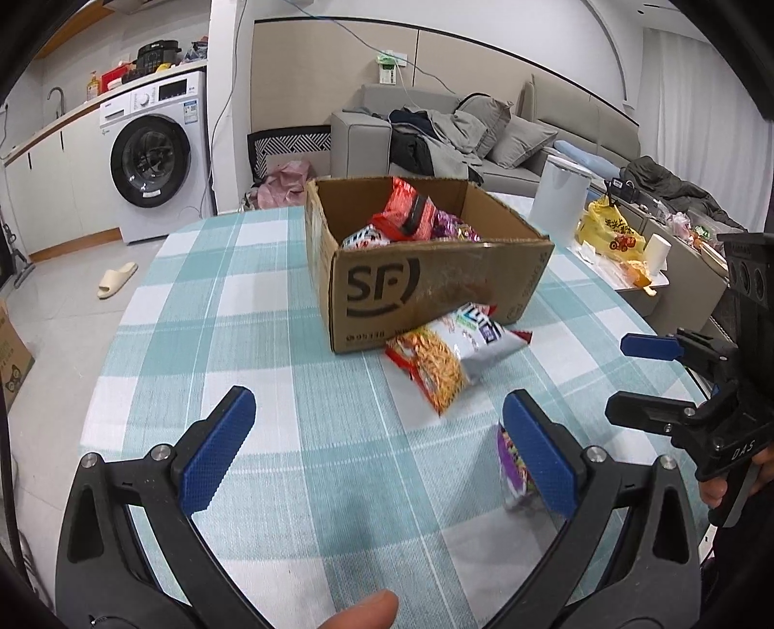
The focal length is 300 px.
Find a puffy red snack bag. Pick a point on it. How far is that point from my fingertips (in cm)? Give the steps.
Where the fingertips would meet: pixel (378, 381), depth ≈ 13.1 cm
Puffy red snack bag: pixel (407, 217), depth ≈ 26.6 cm
Forward = object depth − fingertip depth = 26.6 − 13.1 = 13.5 cm
Right of the fingertips ≈ 2.6 cm
Down from the fingertips ≈ -11.4 cm
Straight-line distance = √(forward² + right² + down²) = √(13.5² + 2.6² + (-11.4)²) = 17.9 cm
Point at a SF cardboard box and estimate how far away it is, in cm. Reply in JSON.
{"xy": [380, 293], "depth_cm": 24.2}
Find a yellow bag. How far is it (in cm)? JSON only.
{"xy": [603, 228], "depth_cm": 76.0}
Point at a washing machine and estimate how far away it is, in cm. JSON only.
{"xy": [154, 127], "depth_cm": 103.1}
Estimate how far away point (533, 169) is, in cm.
175.2
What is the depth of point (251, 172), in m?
1.90
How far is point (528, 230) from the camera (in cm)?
29.1
